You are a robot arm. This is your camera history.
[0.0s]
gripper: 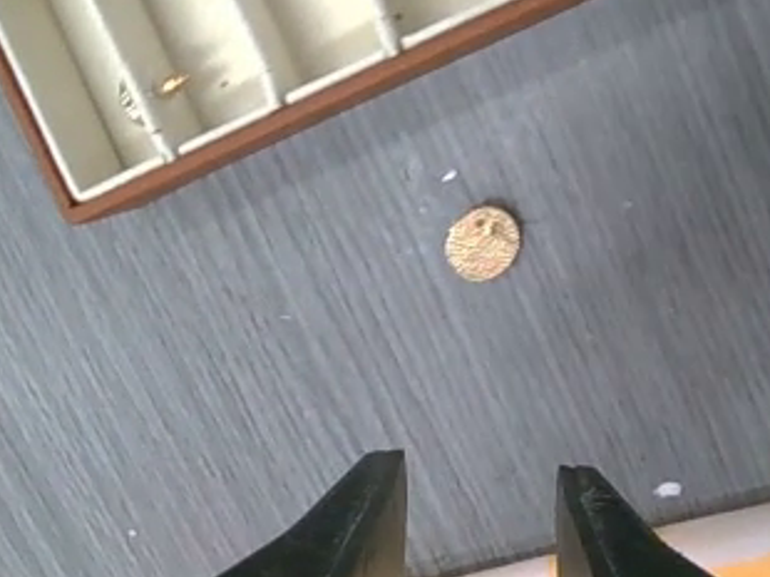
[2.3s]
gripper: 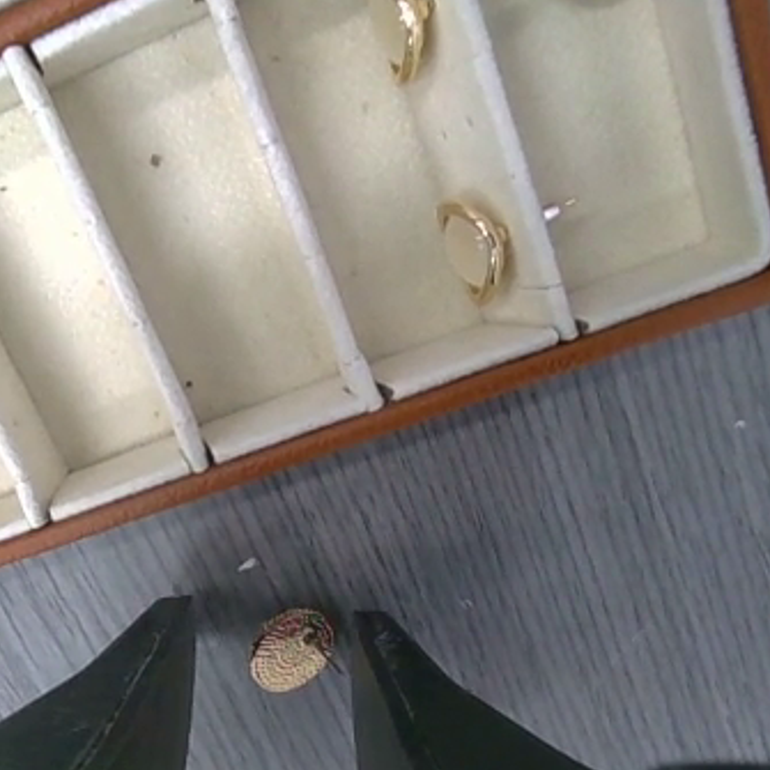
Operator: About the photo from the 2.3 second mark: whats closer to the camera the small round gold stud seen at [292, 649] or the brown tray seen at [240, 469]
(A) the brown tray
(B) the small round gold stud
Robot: A
